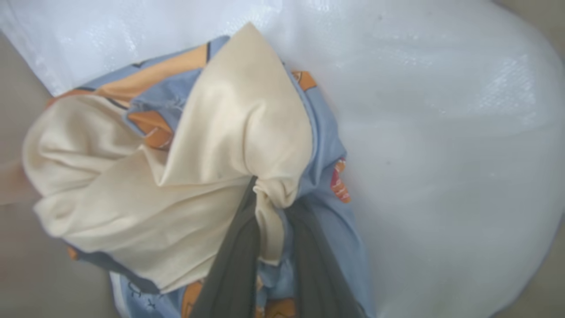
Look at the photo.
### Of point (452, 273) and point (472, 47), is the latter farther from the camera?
no

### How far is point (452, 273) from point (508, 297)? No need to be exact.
Somewhere around 2 inches.

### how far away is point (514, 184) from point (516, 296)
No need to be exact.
Straight line: 4 inches.

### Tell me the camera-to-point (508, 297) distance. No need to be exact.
7 inches.

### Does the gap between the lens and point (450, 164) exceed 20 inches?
no

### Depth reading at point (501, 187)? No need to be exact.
Roughly 7 inches.

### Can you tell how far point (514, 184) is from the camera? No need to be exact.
Around 7 inches.

